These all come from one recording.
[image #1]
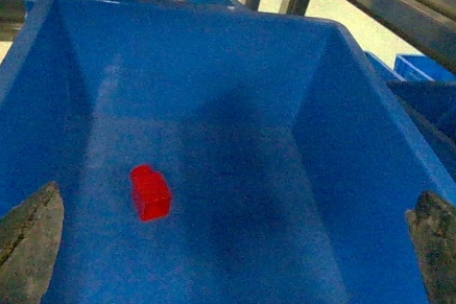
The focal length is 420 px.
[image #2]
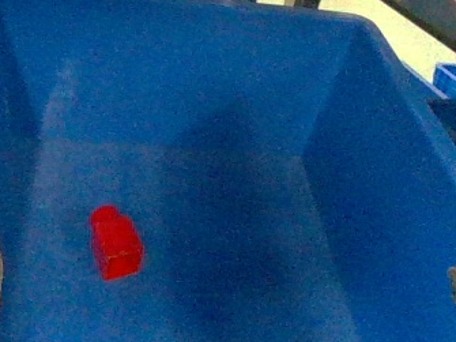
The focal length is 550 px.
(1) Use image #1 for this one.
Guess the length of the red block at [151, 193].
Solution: ~6.3 cm
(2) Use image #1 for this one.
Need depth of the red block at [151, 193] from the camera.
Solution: ~44.6 cm
